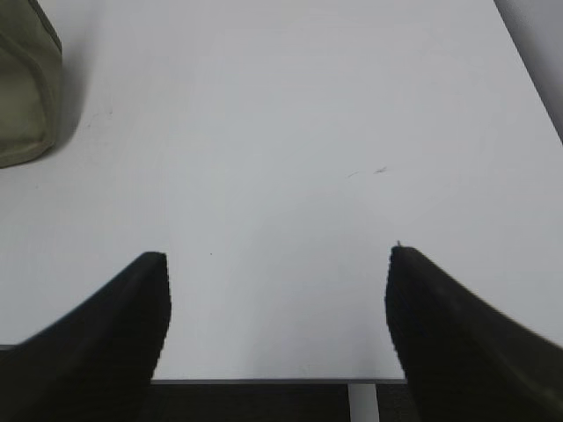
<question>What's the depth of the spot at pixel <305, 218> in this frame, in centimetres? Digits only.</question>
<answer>37.4</answer>
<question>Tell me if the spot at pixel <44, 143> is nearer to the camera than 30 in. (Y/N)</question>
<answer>Y.</answer>
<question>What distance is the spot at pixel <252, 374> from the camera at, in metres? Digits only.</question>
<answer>0.310</answer>
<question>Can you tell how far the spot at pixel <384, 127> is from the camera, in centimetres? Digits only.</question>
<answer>42.3</answer>
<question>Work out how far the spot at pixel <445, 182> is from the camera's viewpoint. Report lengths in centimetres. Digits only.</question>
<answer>38.9</answer>
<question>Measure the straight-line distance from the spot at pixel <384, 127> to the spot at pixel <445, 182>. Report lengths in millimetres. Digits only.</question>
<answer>79</answer>
